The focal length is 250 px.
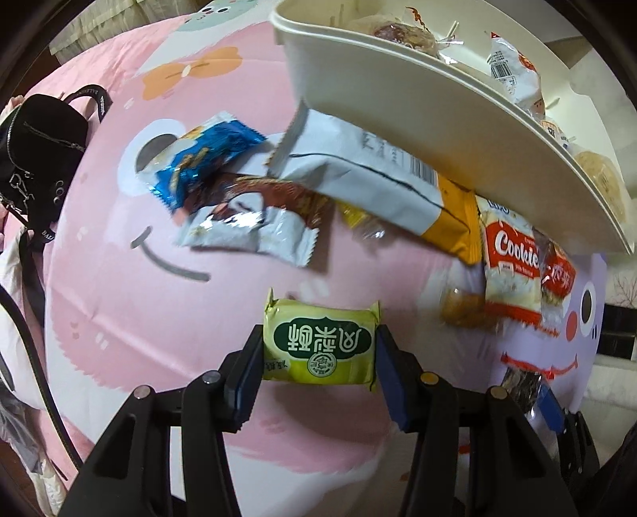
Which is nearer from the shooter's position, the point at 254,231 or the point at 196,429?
the point at 196,429

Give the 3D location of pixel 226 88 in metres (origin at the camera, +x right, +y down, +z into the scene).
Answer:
(-0.073, -0.145, 0.146)

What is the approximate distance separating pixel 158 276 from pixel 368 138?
14.7 centimetres

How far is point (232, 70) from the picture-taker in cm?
14.7

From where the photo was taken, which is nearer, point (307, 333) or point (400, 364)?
point (400, 364)

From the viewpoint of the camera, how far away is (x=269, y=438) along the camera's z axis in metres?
0.130

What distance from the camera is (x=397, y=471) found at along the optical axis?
0.428 ft

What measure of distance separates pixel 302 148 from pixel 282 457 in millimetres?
182

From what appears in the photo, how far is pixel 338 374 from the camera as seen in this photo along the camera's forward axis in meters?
0.105

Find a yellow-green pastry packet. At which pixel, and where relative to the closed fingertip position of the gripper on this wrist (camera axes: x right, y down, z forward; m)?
[319, 345], offset (0.001, -0.002, -0.026)

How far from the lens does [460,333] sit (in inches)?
5.49

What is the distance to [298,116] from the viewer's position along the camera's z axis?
0.321ft

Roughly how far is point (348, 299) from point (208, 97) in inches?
7.33

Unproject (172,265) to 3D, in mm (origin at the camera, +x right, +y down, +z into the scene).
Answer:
(-91, -3, 135)

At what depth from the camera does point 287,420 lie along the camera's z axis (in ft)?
0.430

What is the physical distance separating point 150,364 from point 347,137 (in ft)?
0.591

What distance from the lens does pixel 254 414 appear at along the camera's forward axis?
0.428 ft

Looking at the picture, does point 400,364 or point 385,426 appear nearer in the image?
point 400,364
